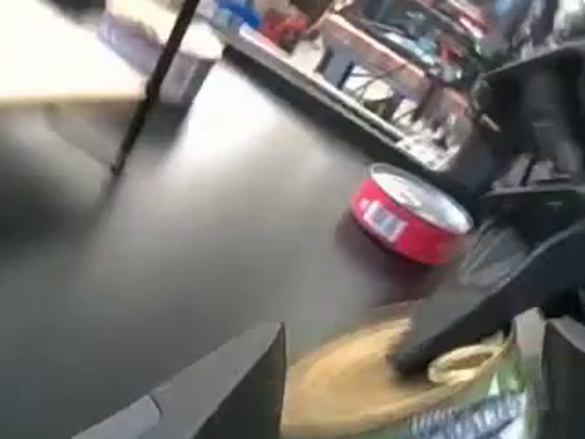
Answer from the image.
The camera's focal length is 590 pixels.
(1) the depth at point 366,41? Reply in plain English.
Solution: 1.617 metres, roughly.
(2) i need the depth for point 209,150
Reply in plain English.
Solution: Roughly 0.409 metres from the viewpoint.
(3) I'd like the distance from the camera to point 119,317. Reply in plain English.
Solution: Point 119,317 sits about 0.228 metres away.
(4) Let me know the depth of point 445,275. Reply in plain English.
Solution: Its depth is about 0.417 metres.
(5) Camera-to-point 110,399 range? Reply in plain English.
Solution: Somewhere near 0.193 metres.
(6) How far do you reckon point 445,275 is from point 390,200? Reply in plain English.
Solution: Roughly 0.069 metres.
